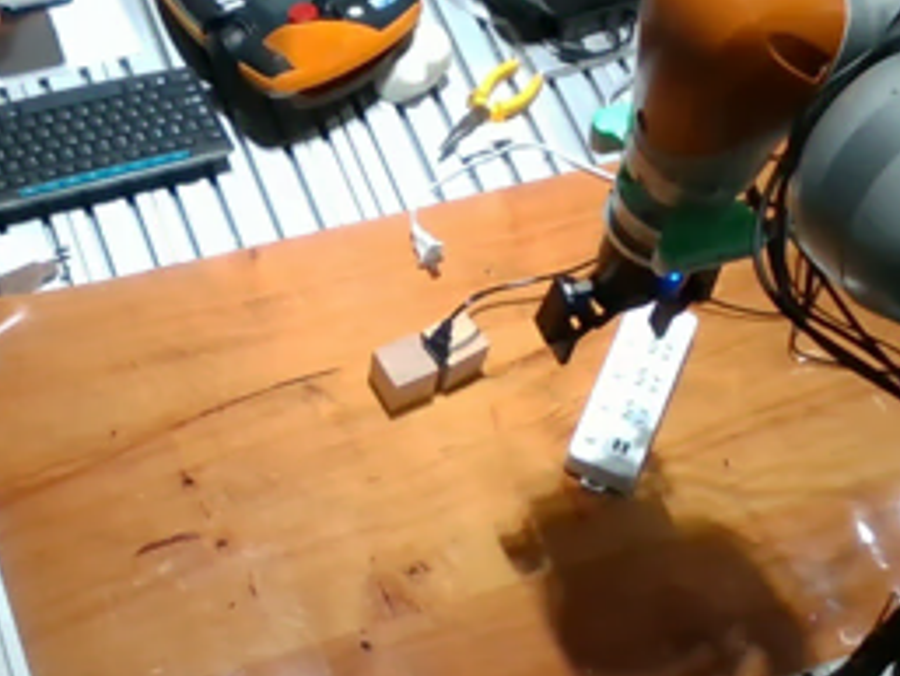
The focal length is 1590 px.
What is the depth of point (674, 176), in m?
1.08
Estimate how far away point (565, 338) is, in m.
1.29
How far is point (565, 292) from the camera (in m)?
1.24
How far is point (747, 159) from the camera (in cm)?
105.3
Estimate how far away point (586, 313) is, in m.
1.27
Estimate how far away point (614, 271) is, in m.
1.22
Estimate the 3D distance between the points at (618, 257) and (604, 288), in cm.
4.0
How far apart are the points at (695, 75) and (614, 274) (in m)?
0.25
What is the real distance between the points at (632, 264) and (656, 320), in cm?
15.7
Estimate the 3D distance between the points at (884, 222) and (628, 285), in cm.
38.1
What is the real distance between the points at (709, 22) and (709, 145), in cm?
10.0
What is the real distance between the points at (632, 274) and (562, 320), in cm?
7.4
